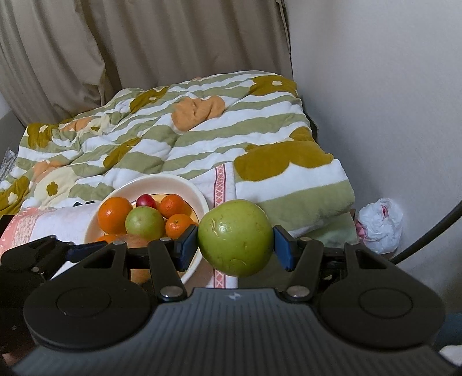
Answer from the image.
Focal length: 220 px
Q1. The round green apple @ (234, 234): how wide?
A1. roughly 4.5cm

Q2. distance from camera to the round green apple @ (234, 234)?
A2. roughly 11.8cm

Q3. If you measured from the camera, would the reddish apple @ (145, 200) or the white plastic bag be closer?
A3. the reddish apple

